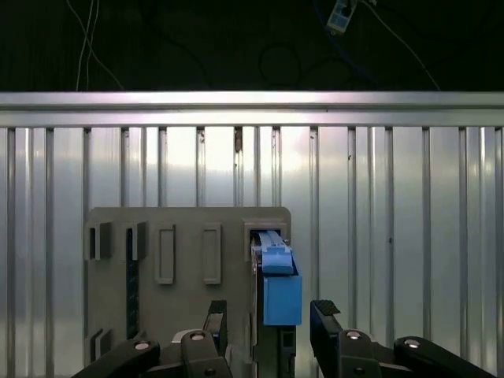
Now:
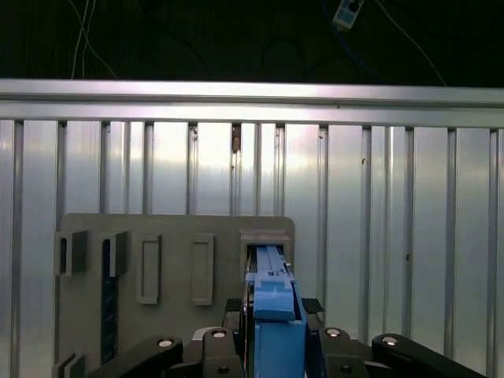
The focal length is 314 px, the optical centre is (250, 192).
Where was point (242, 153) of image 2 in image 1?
[243, 153]
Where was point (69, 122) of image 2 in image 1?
[93, 128]
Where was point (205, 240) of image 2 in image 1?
[214, 228]
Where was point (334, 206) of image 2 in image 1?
[324, 197]
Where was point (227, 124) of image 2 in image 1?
[230, 128]
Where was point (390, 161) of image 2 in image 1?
[372, 157]
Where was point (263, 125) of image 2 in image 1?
[261, 128]
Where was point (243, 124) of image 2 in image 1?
[244, 128]
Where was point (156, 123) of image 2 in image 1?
[168, 128]
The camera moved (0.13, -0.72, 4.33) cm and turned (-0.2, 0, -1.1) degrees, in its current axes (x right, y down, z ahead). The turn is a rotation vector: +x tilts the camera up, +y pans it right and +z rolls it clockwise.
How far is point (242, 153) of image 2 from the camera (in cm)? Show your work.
Same point in image 1: (243, 153)
Lens distortion: small
With the camera's turn undone = (243, 153) rotated by (0.2, 0, 1.1) degrees = (244, 152)
Shift in x = 244 - 242 = 2 px, too small to triangulate
Depth ≈ 28.6 cm
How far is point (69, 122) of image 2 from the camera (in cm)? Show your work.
Same point in image 1: (93, 128)
Lens distortion: small
With the camera's turn undone = (93, 128) rotated by (0.2, 0, 1.1) degrees = (94, 124)
Shift in x = 94 - 69 = 25 px
Pixels from centre = 94 - 250 = -156 px
Depth = (focal length · move right - pixels from centre · move ahead) / shift = (314 · 0.13 - (-156) · 4.33) / 25 = (40.82 - (-675.48)) / 25 = 716.3 / 25 = 28.7 cm
